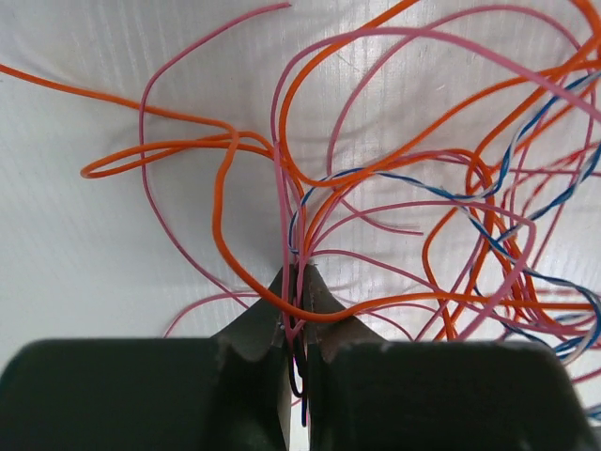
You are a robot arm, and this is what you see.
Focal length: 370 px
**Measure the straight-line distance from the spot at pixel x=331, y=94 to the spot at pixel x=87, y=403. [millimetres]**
Around 107 millimetres, point to point.

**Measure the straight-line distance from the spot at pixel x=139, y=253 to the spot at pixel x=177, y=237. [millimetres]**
Around 18 millimetres, point to point.

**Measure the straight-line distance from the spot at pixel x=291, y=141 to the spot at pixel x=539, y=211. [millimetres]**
Around 97 millimetres, point to point.

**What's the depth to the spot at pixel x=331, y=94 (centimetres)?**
Somewhere near 11.4 centimetres.

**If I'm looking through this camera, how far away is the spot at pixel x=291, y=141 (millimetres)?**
Around 121 millimetres.

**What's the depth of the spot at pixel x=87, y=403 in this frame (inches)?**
About 1.2 inches from the camera.

